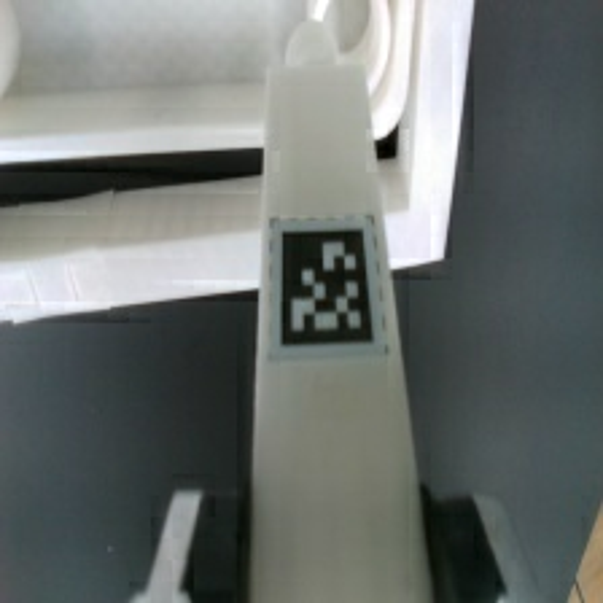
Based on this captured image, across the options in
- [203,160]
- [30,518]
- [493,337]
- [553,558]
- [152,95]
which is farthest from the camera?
[553,558]

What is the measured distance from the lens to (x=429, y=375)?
0.294 m

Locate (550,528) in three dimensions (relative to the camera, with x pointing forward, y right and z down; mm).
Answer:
(370, 212, 113)

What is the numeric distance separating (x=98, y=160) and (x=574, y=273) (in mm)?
284

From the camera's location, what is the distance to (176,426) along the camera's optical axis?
11.78 inches

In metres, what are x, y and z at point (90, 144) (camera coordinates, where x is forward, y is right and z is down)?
(0.186, -0.094, -0.038)

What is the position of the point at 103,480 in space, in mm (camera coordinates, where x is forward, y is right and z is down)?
(315, -149, 76)

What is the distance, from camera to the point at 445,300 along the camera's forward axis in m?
0.271

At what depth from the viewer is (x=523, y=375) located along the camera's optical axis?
0.300 meters

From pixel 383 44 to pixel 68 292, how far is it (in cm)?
16.7

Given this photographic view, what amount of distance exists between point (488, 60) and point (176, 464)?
25.2 centimetres

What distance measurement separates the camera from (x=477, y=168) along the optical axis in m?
0.239

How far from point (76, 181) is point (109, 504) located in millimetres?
162

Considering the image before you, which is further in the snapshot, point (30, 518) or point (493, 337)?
point (30, 518)

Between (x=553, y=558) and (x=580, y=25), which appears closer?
(x=580, y=25)

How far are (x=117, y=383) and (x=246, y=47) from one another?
6.23 inches

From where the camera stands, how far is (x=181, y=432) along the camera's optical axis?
301 millimetres

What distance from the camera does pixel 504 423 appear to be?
317 mm

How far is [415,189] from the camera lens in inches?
8.15

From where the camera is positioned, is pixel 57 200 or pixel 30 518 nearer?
pixel 57 200

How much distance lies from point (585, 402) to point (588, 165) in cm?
12.0

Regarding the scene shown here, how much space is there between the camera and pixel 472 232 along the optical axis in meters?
0.254

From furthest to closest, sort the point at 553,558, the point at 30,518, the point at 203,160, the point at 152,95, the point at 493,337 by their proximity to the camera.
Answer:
the point at 553,558 → the point at 30,518 → the point at 493,337 → the point at 203,160 → the point at 152,95
